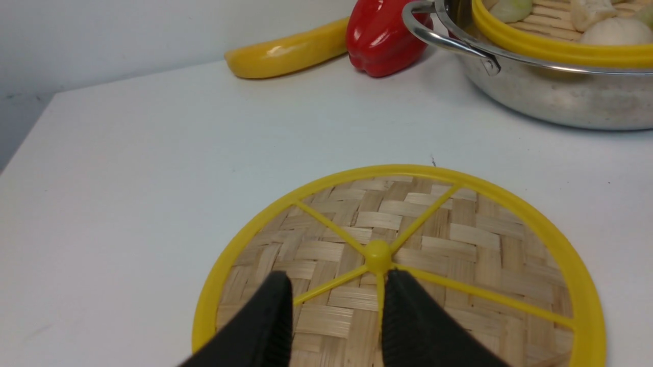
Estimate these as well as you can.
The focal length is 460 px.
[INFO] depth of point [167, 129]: 444 millimeters
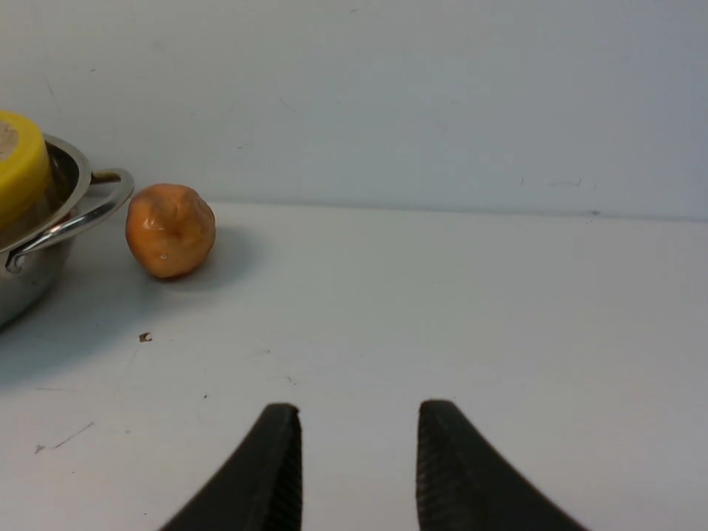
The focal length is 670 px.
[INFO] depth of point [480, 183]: 572 millimeters
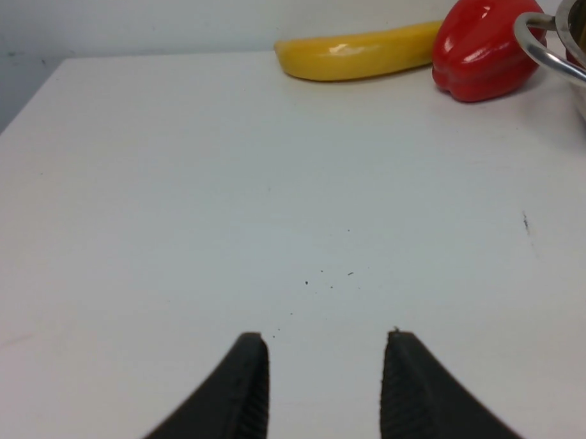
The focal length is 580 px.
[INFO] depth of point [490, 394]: 254 millimeters
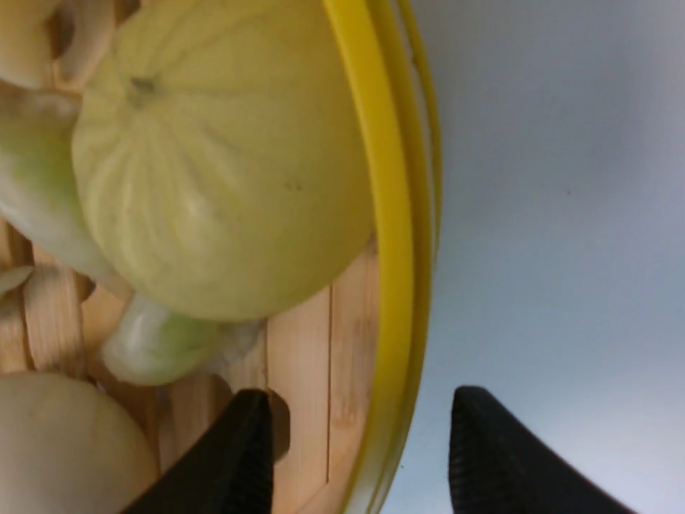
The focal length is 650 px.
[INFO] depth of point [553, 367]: 158 millimeters
